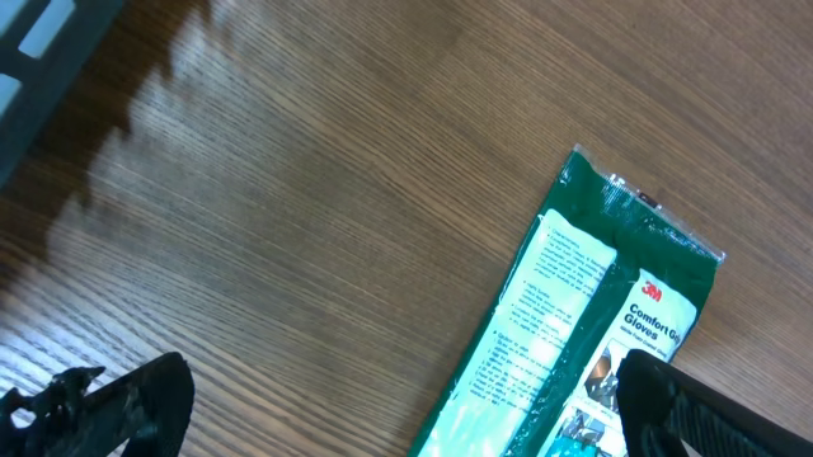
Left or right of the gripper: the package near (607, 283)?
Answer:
right
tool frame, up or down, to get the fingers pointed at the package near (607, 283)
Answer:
down
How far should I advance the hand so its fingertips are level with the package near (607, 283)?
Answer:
approximately 13.9 centimeters
